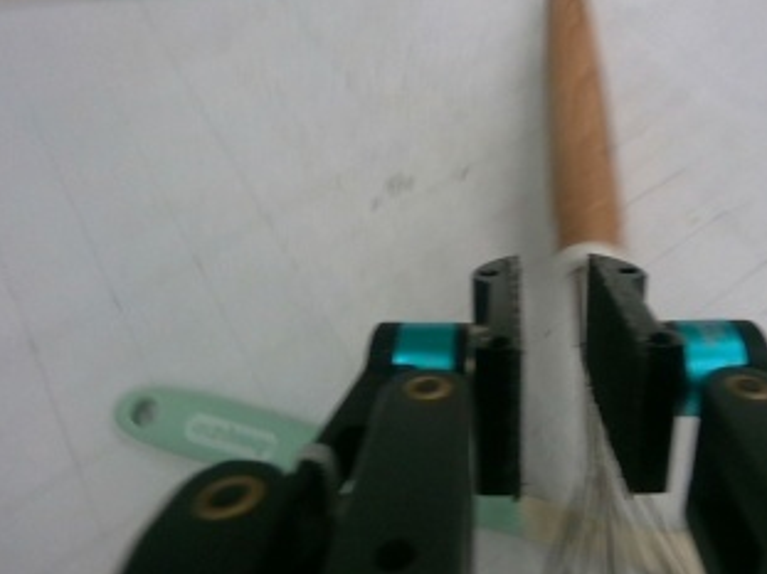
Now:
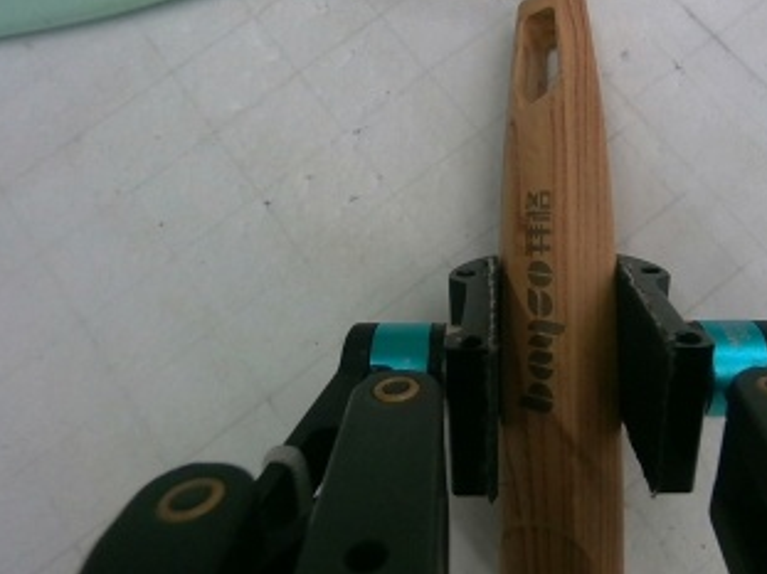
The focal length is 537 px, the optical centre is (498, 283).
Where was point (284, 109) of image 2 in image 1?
[367, 12]
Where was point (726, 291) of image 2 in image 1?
[644, 133]
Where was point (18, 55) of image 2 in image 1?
out of view
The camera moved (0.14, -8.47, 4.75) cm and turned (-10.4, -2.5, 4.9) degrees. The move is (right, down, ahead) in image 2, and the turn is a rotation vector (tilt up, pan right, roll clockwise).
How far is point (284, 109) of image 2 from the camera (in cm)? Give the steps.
Same point in image 1: (367, 12)
Lens distortion: small
Corrected for the turn = (367, 12) rotated by (10.4, 2.5, -4.9) degrees = (348, -107)
Disparity in y = -107 - 109 = -216 px
Pixels from centre = -107 - 283 = -390 px
Depth = (focal length * move down - pixels from centre * move ahead) / disparity = (537 * (-8.47) - (-390) * 4.75) / (-216) = (-4548.39 - (-1852.5)) / (-216) = -2695.89 / (-216) = 12.5 cm
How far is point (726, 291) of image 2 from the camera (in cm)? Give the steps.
Same point in image 1: (644, 133)
Lens distortion: small
Corrected for the turn = (644, 133) rotated by (10.4, 2.5, -4.9) degrees = (662, 4)
Disparity in y = 4 - 291 = -287 px
Pixels from centre = 4 - 283 = -279 px
Depth = (focal length * move down - pixels from centre * move ahead) / disparity = (537 * (-8.47) - (-279) * 4.75) / (-287) = (-4548.39 - (-1325.25)) / (-287) = -3223.14 / (-287) = 11.2 cm
